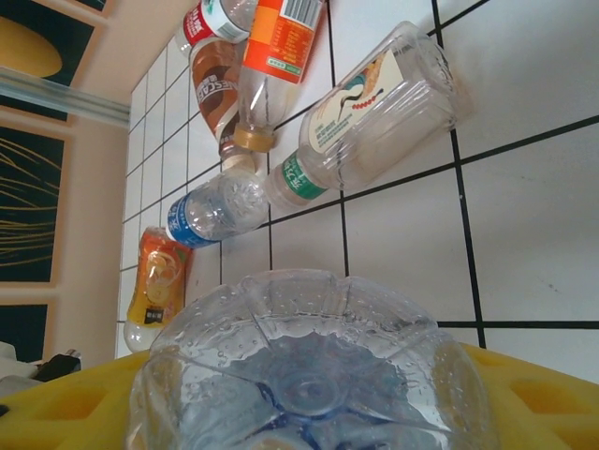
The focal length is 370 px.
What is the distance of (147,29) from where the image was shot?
649 millimetres

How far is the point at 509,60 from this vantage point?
21.8 cm

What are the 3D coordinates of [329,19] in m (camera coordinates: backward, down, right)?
(-0.344, -0.196, 0.029)

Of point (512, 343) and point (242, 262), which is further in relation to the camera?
point (242, 262)

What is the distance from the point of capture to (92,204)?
80.6cm

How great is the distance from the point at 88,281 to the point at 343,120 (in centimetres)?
73.3

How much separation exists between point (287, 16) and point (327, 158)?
0.152 meters

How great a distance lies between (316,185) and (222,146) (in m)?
0.163

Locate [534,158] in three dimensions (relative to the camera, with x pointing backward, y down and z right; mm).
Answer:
(-202, -39, 130)

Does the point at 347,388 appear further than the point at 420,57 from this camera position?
No

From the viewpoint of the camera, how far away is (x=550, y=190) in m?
0.195

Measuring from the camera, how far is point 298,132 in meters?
0.363

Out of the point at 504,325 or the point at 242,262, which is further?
the point at 242,262

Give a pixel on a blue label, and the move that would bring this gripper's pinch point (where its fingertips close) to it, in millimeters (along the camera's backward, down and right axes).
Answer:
(183, 225), offset (-303, -38, -126)

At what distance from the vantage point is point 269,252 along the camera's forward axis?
37.6 cm

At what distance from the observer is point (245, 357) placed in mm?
72

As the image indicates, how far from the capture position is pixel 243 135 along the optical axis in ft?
1.201

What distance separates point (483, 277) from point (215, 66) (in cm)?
34.5
